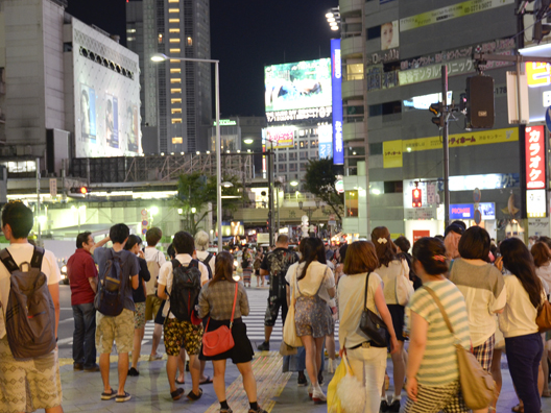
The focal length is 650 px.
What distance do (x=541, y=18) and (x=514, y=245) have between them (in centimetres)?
651

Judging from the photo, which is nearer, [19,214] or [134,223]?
[19,214]

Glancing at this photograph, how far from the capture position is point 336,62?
2729 inches

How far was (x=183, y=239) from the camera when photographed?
765 centimetres

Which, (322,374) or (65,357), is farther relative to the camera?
(65,357)

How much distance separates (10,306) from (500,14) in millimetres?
39601

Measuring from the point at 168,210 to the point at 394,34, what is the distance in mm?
24910

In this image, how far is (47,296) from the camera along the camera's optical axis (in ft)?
17.0

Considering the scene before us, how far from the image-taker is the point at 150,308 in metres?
10.1

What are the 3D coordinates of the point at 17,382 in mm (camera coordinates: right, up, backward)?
(-2037, -1388, -5110)

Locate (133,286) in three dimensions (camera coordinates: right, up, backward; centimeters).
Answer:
(-173, -97, -791)

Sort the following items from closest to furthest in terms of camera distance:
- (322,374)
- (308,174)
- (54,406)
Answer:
(54,406) → (322,374) → (308,174)

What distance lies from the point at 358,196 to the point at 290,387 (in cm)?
4961

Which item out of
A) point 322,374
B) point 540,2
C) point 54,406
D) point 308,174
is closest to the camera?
point 54,406

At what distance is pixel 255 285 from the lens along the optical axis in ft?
94.9

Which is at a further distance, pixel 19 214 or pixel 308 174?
pixel 308 174

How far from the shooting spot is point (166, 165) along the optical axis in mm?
76846

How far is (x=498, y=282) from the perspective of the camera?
5.30m

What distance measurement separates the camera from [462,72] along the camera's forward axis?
41.2m

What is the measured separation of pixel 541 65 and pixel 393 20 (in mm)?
16741

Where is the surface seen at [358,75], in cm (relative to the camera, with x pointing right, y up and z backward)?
(745, 1174, -5858)

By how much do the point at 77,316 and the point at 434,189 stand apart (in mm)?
36237

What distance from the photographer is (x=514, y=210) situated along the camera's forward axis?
20.0m
